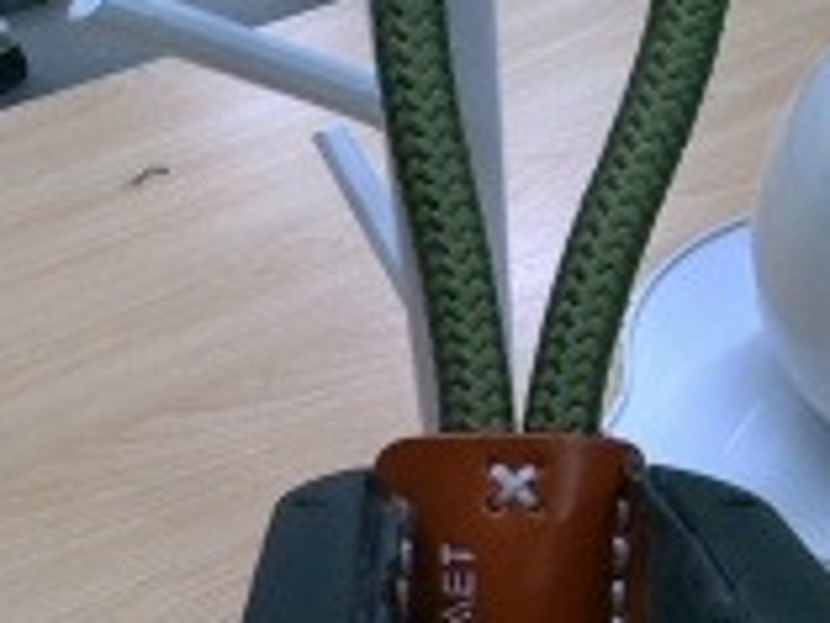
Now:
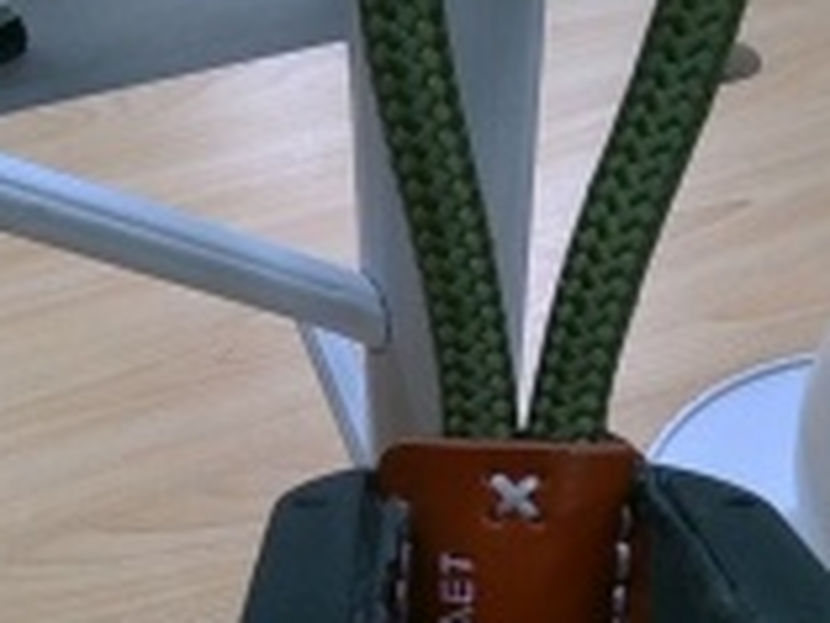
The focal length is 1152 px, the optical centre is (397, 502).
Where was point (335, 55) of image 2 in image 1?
[330, 16]
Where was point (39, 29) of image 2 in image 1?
[38, 54]
